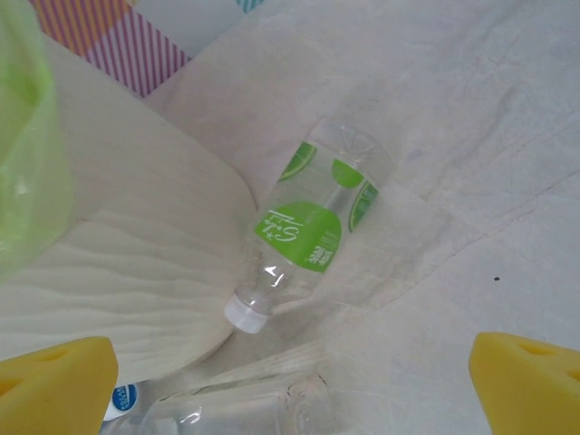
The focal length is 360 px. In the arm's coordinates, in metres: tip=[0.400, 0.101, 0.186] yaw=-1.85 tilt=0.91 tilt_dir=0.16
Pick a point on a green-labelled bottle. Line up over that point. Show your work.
Green-labelled bottle: pixel (313, 222)
Spot straight below the gripper: (415, 346)
Error right in the image ≈ -0.044 m
Error up in the image ≈ 0.076 m
Image right, in the arm's axes = (cos(yaw), sin(yaw)) = (cos(-1.85), sin(-1.85)) = (-0.276, -0.961)
Image up, in the arm's axes = (-sin(yaw), cos(yaw)) = (0.961, -0.276)
Move = error right · image right + error up · image up = -0.044 · (-0.276, -0.961) + 0.076 · (0.961, -0.276) = (0.085, 0.021) m
Goal = tip + move = (0.400, 0.101) + (0.085, 0.021) = (0.485, 0.122) m
Length of the move = √(0.085² + 0.021²) = 0.088 m
Lined up before moving (within 0.02 m)? 0.088 ≥ 0.02, so no
